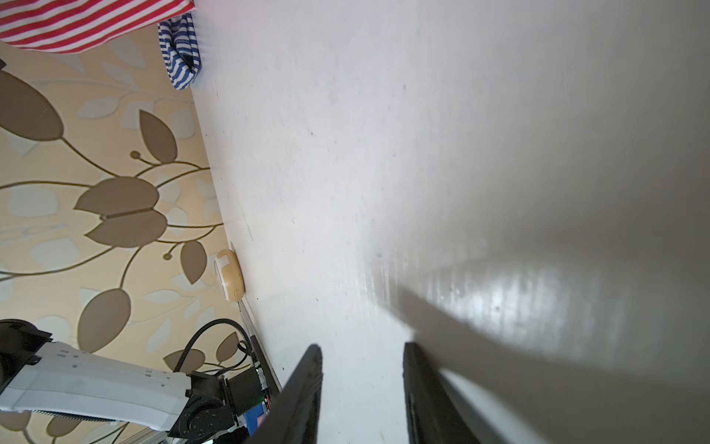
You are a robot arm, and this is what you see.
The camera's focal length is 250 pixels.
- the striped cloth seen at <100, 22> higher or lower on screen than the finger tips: higher
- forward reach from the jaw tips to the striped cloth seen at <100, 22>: 28 centimeters
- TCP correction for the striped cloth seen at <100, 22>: left: 29 centimeters / up: 14 centimeters
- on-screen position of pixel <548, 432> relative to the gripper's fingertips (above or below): below
